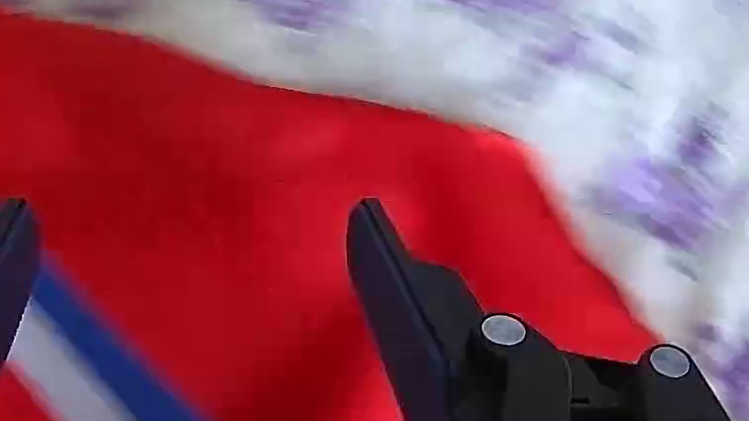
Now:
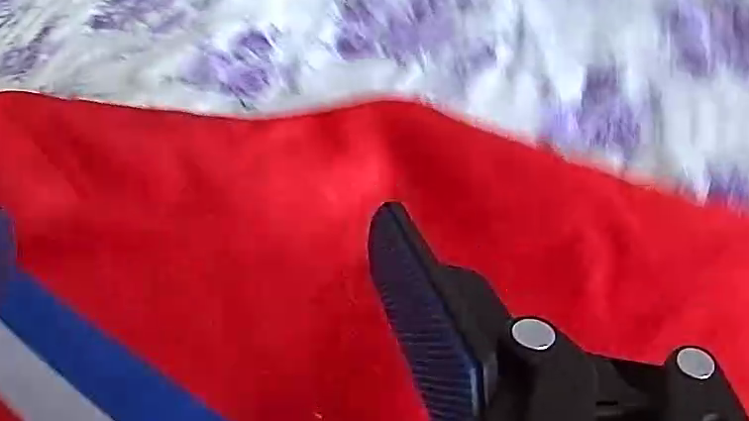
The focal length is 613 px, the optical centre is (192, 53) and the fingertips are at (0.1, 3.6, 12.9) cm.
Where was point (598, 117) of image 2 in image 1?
[676, 195]
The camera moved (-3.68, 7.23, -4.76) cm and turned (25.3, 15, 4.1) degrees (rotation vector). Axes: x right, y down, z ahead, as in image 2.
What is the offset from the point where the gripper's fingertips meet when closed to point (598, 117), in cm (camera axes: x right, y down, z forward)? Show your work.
Same point in image 1: (676, 195)
Lens distortion: noticeable, but triangulation still works here
Without the rotation = (676, 195) rotated by (-25.3, -15, -4.1) degrees = (537, 445)
Disparity in y = 445 - 117 = 328 px
Pixels from centre = 445 - 53 = 392 px
Depth = (focal length * move down - pixels from centre * move ahead) / disparity = (613 * 7.23 - 392 * (-4.76)) / 328 = (4431.99 - (-1865.92)) / 328 = 6297.91 / 328 = 19.2 cm
Right of the camera: about 15.2 cm
Down from the camera: about 2.4 cm
From the fingertips = (right, down, depth) - fingertips = (15.2, 2.4, 19.2) - (0.1, 3.6, 12.9) = (15.1, -1.2, 6.3) cm
Between the fingers? no
